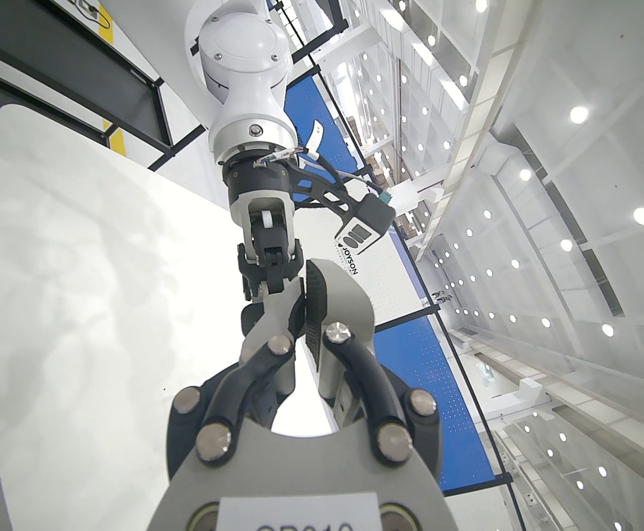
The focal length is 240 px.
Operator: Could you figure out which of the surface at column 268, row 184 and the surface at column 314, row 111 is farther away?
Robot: the surface at column 314, row 111
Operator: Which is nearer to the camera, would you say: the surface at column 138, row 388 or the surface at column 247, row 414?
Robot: the surface at column 247, row 414
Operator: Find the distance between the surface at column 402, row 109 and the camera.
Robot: 160.7 inches
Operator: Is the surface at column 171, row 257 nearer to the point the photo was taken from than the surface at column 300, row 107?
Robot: yes
